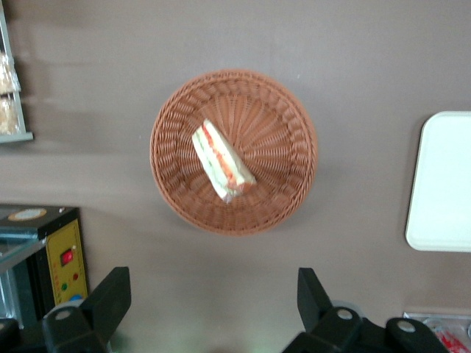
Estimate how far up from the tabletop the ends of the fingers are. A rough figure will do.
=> 16 inches.
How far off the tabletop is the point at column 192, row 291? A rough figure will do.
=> 0 inches.
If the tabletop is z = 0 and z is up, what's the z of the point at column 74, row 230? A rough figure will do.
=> 1 inch.
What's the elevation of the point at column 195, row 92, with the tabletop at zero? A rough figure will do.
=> 2 inches.
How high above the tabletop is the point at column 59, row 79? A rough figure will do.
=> 0 inches.
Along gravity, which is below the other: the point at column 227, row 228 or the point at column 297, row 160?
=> The point at column 297, row 160.
